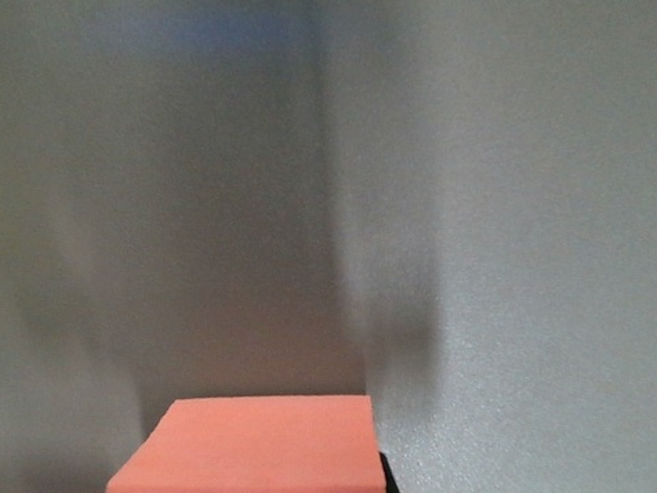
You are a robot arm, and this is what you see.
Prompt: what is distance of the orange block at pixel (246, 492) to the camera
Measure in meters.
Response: 0.107 meters

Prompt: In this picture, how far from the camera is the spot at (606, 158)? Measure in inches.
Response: 6.6 inches

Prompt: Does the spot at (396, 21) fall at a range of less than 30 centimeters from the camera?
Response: yes

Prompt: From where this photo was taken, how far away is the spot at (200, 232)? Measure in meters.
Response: 0.169 meters

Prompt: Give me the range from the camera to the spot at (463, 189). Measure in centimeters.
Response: 16.8 centimeters

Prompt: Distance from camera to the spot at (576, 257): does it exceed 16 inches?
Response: no

